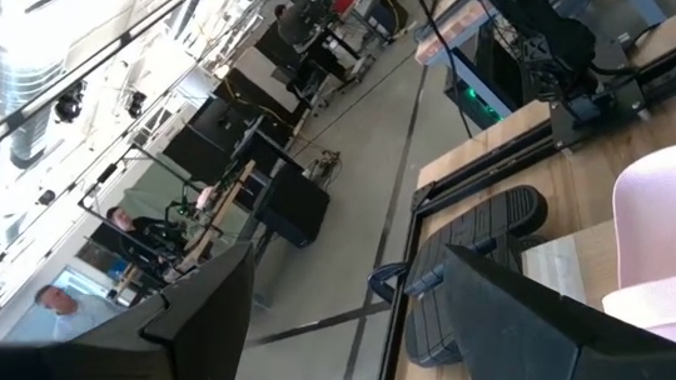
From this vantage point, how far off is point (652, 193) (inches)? 12.3 in
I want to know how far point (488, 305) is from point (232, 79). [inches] 192.7 in
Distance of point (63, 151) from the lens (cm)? 421.0 cm
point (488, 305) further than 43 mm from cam yep
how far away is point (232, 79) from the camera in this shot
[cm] 463.1 cm
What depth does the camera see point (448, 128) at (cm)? 320.7 cm
